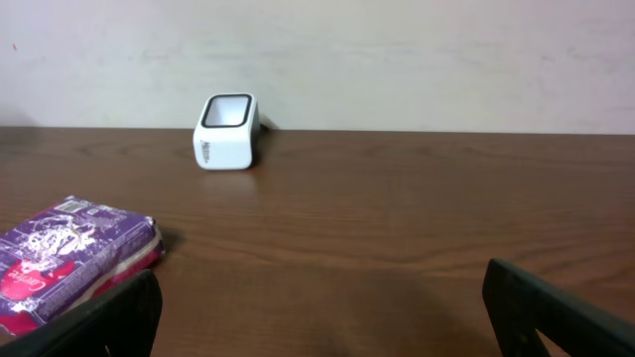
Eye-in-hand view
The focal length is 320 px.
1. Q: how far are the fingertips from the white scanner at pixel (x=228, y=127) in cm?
41.8 cm
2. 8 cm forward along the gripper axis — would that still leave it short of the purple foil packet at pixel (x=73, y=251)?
Yep
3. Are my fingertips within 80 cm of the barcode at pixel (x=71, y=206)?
Yep
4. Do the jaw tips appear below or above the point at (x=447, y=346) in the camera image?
Above
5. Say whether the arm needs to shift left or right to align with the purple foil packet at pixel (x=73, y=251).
Left
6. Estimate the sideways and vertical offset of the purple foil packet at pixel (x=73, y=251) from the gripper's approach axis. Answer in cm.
20.7 cm to the left, then 10.0 cm down
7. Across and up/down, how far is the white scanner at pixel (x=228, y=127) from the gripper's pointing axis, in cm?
13.0 cm to the left, then 6.0 cm down
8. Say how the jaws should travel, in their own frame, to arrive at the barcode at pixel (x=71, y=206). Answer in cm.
25.5 cm to the left, then 9.6 cm down, then 21.7 cm forward
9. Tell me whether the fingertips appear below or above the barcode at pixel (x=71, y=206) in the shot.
Below
